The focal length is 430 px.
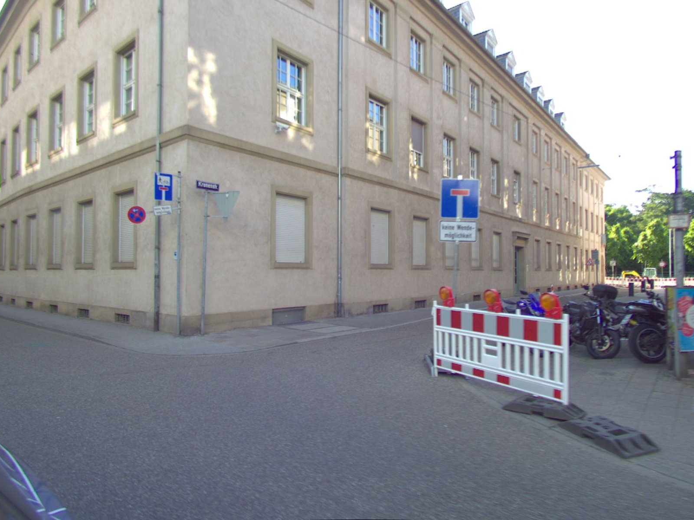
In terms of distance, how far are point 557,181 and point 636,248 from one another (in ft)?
154

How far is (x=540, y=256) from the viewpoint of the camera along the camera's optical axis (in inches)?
1235

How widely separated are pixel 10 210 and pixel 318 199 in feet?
54.6

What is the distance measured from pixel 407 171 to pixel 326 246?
18.2ft

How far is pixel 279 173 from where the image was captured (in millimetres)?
12860

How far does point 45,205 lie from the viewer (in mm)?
17406

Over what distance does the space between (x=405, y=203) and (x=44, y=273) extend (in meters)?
14.3

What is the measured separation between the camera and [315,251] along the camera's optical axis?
45.8 ft

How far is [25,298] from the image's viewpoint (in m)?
18.8

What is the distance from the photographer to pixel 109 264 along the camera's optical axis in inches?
529

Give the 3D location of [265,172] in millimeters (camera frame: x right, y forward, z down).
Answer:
(-2308, 12465, -2431)

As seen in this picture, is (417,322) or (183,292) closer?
(183,292)

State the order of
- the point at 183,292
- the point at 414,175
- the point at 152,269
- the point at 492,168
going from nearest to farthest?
1. the point at 183,292
2. the point at 152,269
3. the point at 414,175
4. the point at 492,168

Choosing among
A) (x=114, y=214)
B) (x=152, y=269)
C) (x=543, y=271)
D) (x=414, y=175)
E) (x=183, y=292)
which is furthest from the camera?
(x=543, y=271)

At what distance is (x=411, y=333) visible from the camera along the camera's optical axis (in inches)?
457

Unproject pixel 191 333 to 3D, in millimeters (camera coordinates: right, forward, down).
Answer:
(-3738, 10668, 1725)

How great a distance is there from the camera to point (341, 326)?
13053 millimetres

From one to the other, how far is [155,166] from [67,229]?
6.34 metres

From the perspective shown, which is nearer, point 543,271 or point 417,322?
point 417,322

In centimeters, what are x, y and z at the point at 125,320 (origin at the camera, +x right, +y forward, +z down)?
(-641, 1289, 170)

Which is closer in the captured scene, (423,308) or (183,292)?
(183,292)

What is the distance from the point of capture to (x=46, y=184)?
17139 mm

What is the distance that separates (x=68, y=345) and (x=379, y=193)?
10635 millimetres
